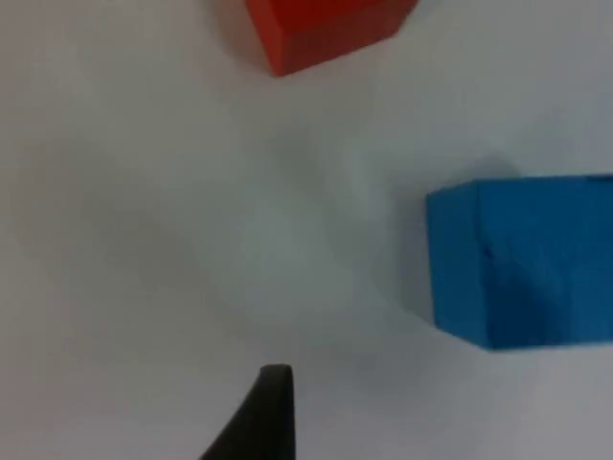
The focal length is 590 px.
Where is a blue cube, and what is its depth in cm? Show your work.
Position in the image: (522, 246)
Edge pixels: (519, 180), (525, 347)
Span in the image = √((525 − 519)² + (347 − 180)²) = 167 px
True span ≈ 4.7 cm
Distance = focal length × true span / span in the image = 590 × 4.7 / 167 = 16.6 cm
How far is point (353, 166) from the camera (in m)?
0.215
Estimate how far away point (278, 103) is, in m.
0.214
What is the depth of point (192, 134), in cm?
21.0
